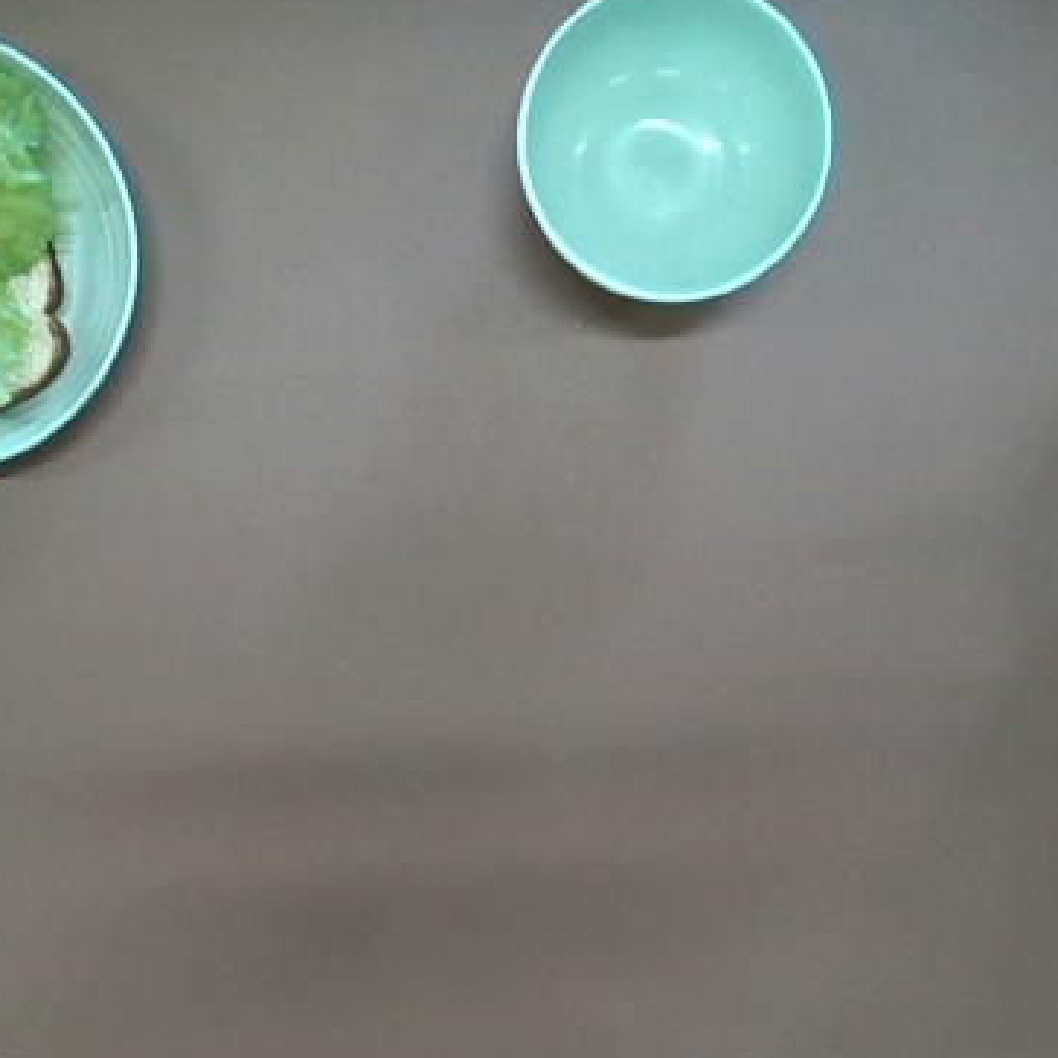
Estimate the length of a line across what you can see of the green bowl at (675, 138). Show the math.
Physical span ≈ 13.5 cm
Edge pixels: (515, 139), (832, 139)
Span in the image = 832 - 515 = 317 px
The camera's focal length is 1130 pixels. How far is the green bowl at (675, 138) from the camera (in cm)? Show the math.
Distance from the camera = focal length × physical span / span in the image = 1130 × 13.5 / 317 = 48.1 cm
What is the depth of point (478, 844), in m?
0.569
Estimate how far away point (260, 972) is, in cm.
57.9
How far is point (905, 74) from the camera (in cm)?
52.3
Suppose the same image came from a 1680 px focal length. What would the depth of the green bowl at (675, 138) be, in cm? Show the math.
Distance from the camera = focal length × physical span / span in the image = 1680 × 13.5 / 317 = 71.5 cm
